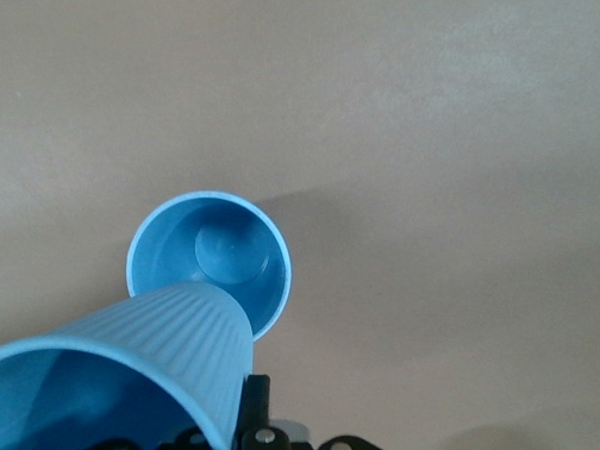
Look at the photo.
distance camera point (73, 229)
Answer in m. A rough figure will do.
0.33 metres.
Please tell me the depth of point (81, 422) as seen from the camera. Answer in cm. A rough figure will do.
16 centimetres.
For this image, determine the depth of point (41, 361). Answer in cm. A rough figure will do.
15 centimetres.
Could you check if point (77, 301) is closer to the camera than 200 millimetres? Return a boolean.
False
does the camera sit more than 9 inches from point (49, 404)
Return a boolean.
False
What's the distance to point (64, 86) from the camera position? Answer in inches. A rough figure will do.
13 inches.
